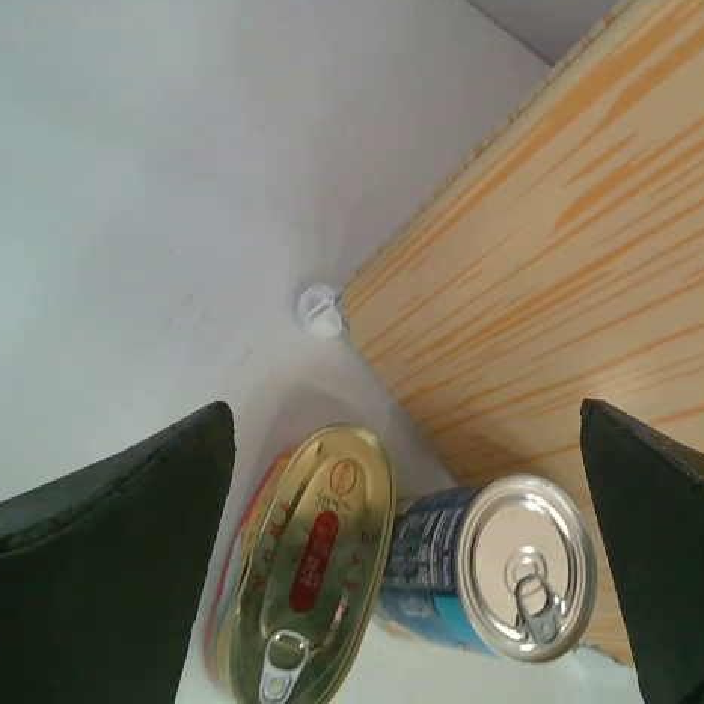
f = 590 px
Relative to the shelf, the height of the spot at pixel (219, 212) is 0.0cm.
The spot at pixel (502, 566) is 10.6cm above the shelf.
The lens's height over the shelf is 34.0cm.
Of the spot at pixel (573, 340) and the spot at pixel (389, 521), the spot at pixel (573, 340) is higher.
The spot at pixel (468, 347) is 10.2cm above the shelf.
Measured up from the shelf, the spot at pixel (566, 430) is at 12.4cm.
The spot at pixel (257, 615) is 3.8cm above the shelf.
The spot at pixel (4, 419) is 0.0cm above the shelf.
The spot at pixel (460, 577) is 10.5cm above the shelf.
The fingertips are 21.2cm off the shelf.
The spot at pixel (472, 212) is 15.8cm above the shelf.
